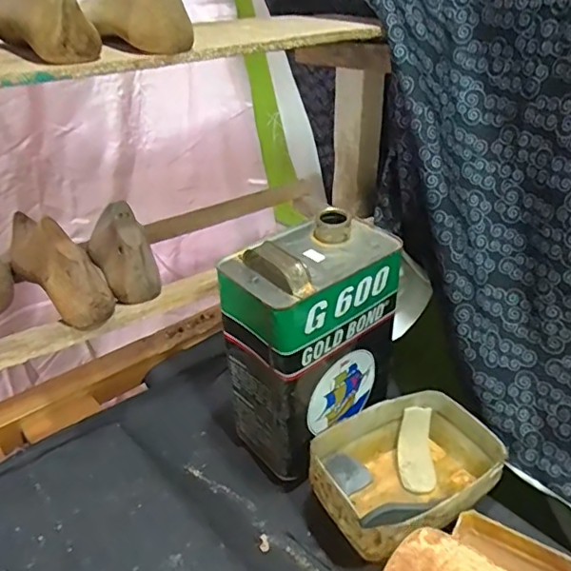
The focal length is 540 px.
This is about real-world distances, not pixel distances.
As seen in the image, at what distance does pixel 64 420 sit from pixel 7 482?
0.11m

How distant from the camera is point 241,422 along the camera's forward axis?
60.0 centimetres

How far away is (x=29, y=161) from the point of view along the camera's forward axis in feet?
3.12

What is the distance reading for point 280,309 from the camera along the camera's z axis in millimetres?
464

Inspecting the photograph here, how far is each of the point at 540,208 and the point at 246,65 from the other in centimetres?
60.9

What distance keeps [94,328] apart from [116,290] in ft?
0.14

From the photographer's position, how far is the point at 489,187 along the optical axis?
64.3 cm

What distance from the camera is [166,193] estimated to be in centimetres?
112.2

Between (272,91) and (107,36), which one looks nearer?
(107,36)

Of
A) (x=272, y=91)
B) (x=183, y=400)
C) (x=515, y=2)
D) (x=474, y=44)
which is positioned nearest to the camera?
(x=515, y=2)

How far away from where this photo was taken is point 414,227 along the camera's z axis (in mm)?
723

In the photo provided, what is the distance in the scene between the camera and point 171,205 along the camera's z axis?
113.5 centimetres

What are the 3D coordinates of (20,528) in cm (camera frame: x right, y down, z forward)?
(-26.1, 23.9, 53.1)

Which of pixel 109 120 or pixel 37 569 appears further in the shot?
pixel 109 120

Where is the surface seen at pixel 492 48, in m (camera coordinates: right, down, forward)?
(0.236, -0.271, 0.617)

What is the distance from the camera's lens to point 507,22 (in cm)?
59.1

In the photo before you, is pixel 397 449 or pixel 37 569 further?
pixel 397 449

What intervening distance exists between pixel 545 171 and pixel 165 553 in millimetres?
550

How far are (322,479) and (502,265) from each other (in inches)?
13.20

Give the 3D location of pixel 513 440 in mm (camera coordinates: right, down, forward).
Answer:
(274, 186, 649)

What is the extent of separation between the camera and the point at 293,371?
498 mm

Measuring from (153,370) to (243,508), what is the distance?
0.24 m

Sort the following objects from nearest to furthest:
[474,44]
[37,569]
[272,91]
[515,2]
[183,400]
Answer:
[37,569], [515,2], [474,44], [183,400], [272,91]
